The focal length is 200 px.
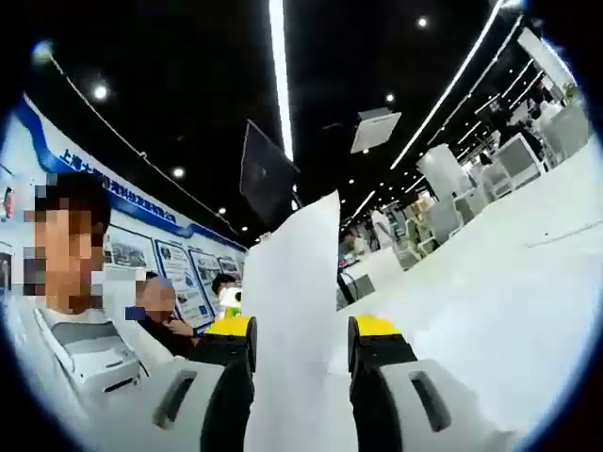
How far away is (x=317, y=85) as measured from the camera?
2.122 m

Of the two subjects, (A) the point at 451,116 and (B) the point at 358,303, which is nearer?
(B) the point at 358,303

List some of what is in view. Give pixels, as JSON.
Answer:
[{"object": "white sheet", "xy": [292, 301]}]

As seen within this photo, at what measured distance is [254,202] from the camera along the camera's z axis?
1193 millimetres

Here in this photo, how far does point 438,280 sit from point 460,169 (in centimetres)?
707.5

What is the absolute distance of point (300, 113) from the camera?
252.4 cm

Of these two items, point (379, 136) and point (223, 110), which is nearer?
point (223, 110)

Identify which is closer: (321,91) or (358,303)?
(358,303)

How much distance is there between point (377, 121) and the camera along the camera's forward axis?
2.687 metres

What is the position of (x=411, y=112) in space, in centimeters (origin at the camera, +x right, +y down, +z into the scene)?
(231.2, -246.3, 319.7)

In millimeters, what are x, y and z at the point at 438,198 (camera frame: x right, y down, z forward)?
(4632, -1037, 5520)

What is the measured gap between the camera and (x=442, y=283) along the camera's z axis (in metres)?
0.328

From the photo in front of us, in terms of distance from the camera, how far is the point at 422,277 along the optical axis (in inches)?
17.69

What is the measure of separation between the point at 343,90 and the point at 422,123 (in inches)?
100.56

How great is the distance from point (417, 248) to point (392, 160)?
12.680 feet

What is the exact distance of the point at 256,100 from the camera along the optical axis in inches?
79.87

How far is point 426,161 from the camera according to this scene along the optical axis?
18.116 ft

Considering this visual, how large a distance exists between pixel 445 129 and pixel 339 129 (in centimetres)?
407.0
